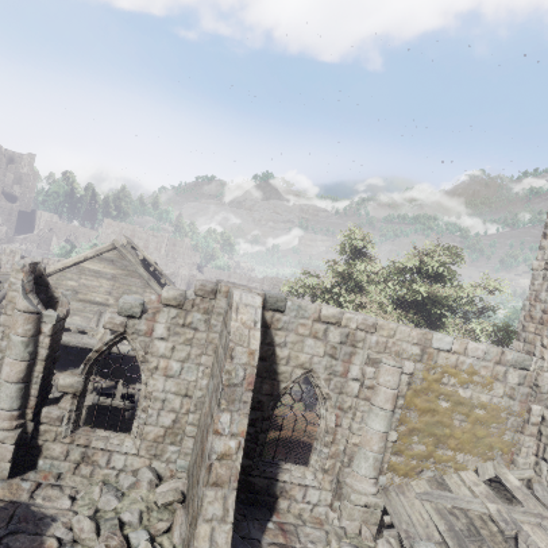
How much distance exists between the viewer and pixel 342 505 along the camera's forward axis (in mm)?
12651

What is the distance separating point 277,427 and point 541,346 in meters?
14.7

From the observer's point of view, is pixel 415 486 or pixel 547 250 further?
pixel 547 250

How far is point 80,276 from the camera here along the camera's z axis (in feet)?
61.7

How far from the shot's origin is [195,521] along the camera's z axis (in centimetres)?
858

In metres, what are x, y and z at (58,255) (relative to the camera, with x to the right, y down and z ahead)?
(-24.53, -1.99, 46.07)

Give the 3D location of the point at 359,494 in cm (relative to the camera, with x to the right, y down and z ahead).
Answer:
(226, 611, 1238)

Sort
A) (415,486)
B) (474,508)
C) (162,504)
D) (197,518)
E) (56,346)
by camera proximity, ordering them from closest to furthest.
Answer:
1. (197,518)
2. (162,504)
3. (56,346)
4. (474,508)
5. (415,486)

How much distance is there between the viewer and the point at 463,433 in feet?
45.2

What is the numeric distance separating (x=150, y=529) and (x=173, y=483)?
5.22 feet

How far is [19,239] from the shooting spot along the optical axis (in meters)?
72.9

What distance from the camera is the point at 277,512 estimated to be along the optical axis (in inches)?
493

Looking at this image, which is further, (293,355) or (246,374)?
(293,355)

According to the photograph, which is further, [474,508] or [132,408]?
[132,408]

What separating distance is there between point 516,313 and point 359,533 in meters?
59.2

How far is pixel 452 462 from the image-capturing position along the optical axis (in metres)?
13.8

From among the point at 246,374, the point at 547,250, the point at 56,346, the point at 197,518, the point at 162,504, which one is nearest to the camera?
the point at 197,518

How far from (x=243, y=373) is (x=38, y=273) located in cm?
665

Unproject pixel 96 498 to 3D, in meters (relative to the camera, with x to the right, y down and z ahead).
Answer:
(-4.48, 5.65, 10.34)

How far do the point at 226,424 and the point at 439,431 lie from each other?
24.6 feet

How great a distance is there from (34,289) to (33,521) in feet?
18.0

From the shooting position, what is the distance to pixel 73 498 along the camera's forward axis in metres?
10.3

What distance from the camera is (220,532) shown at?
8.38m
